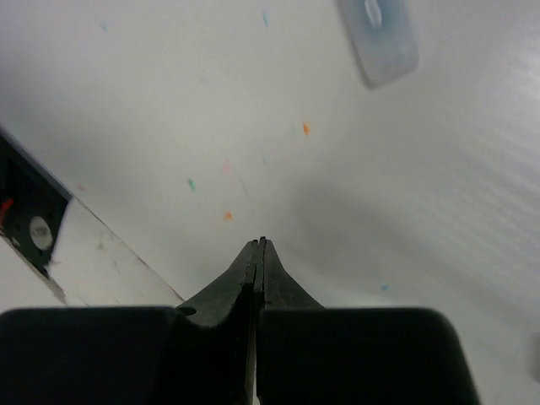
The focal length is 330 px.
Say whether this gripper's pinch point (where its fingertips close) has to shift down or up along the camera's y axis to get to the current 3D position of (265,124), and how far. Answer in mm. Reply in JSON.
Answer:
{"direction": "up", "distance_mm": 64}

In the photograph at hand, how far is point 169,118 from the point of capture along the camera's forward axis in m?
0.217

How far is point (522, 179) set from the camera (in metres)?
0.134

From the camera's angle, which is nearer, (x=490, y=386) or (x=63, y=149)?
(x=490, y=386)

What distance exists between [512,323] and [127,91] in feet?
0.848

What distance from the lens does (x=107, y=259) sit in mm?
259

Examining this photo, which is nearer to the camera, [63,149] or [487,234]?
[487,234]

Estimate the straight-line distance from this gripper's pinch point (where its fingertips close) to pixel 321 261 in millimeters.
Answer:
44

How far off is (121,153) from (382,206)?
0.607ft

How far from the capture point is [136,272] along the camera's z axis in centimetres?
24.5

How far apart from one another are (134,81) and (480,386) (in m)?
0.264

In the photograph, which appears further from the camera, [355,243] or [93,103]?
[93,103]

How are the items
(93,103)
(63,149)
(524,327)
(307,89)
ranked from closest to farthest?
(524,327) → (307,89) → (93,103) → (63,149)

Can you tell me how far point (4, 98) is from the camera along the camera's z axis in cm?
30.6

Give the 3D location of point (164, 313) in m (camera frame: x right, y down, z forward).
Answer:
(-0.011, 0.011, 0.033)

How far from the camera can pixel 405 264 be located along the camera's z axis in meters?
0.158

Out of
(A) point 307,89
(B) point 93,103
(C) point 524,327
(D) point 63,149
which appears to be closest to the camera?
(C) point 524,327

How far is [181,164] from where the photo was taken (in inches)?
8.50

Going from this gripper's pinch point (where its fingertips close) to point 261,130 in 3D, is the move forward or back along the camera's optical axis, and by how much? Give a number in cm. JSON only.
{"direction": "forward", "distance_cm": 3.7}

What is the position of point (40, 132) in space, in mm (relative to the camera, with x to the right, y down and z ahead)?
(-201, -63, 286)

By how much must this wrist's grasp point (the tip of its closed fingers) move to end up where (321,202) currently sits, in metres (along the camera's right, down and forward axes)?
(0.031, -0.021, 0.025)

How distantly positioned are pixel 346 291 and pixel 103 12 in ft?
0.823

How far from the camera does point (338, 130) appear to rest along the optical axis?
0.167 metres

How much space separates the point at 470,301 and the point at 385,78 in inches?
4.25

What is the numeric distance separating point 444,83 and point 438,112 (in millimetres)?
12

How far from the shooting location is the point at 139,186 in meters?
0.236

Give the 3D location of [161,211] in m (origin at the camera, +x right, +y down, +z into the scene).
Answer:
(-0.075, 0.004, 0.228)
